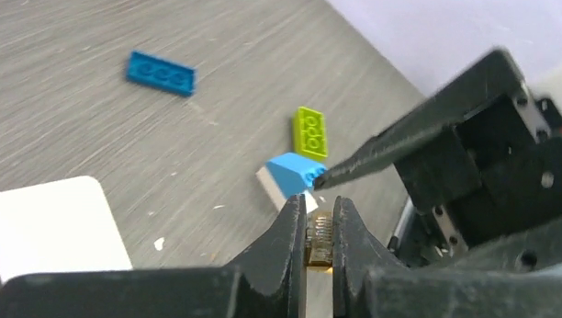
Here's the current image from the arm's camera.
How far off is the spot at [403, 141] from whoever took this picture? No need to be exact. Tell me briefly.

Roughly 205 millimetres from the viewpoint.

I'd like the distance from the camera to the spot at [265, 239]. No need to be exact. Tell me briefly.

About 100 millimetres.

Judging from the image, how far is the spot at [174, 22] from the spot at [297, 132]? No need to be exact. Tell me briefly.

About 190 millimetres.

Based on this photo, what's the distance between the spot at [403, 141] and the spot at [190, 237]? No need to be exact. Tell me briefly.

About 217 millimetres apart.

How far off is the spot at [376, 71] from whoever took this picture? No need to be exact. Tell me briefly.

Somewhere near 651 millimetres.

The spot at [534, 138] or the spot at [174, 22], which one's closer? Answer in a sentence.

The spot at [534, 138] is nearer.

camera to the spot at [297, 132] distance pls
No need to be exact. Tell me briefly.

Roughly 465 millimetres.

